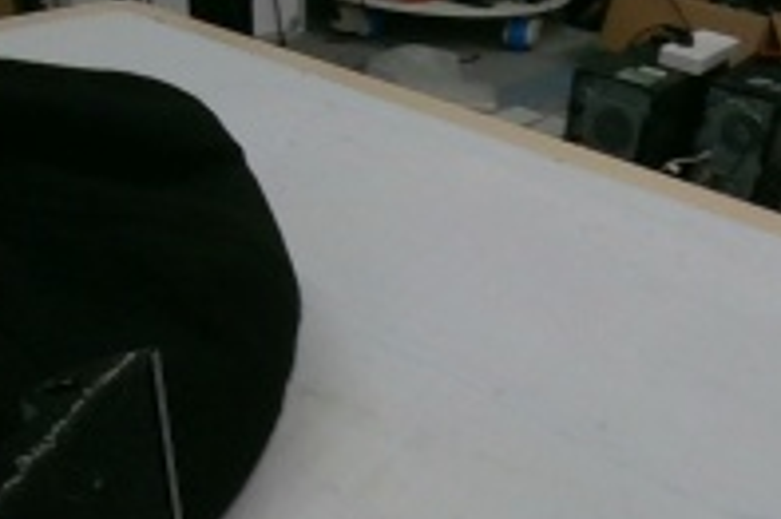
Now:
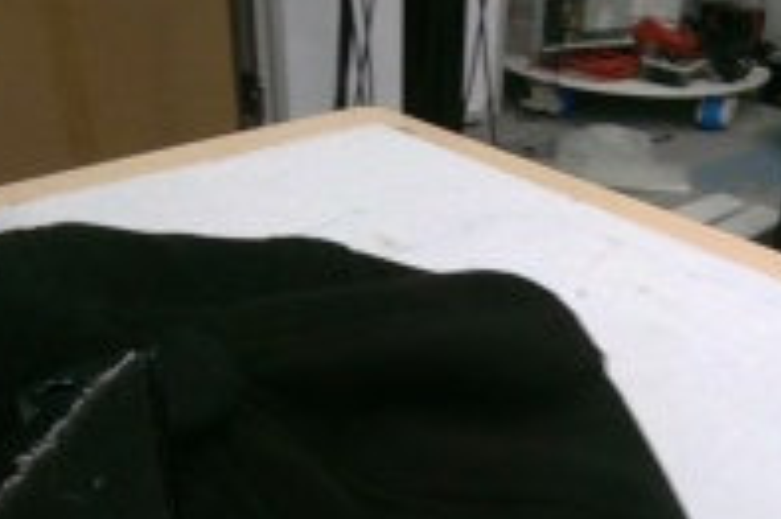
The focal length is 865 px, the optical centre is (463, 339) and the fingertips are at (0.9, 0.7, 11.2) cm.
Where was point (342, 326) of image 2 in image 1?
out of view
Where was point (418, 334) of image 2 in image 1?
[29, 89]
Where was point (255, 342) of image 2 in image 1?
out of view
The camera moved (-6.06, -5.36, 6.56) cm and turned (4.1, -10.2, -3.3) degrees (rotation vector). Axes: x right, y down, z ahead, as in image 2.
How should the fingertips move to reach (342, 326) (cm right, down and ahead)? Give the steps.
In image 1: out of view, so can't triangulate
Estimated depth: about 17.6 cm
Right of the camera = (x - centre x) * depth / focal length = (342 - 463) * 17.6 / 865 = -2.5 cm
Down from the camera = (y - centre y) * depth / focal length = (326 - 339) * 17.6 / 865 = -0.3 cm
From the fingertips = (right, down, depth) - fingertips = (-2.5, -0.3, 17.6) - (0.9, 0.7, 11.2) = (-3.4, -1.0, 6.4) cm
Would the fingertips close on that exact spot? no
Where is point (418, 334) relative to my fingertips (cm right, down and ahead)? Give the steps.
In image 1: (29, 89)
Lens distortion: small
Corrected for the turn = (29, 89) rotated by (-4.1, 10.2, 3.3) degrees = (225, 151)
Disparity in x = 225 - 418 = -193 px
Pixels from centre = 225 - 463 = -238 px
Depth = (focal length * move right - pixels from centre * move ahead) / disparity = (865 * (-6.06) - (-238) * 6.56) / (-193) = (-5241.9 - (-1561.28)) / (-193) = -3680.62 / (-193) = 19.1 cm
Right of the camera = (x - centre x) * depth / focal length = (418 - 463) * 19.1 / 865 = -1.0 cm
Down from the camera = (y - centre y) * depth / focal length = (334 - 339) * 19.1 / 865 = -0.1 cm
From the fingertips = (right, down, depth) - fingertips = (-1.0, -0.1, 19.1) - (0.9, 0.7, 11.2) = (-1.9, -0.8, 7.9) cm
Would the fingertips close on that exact spot? no
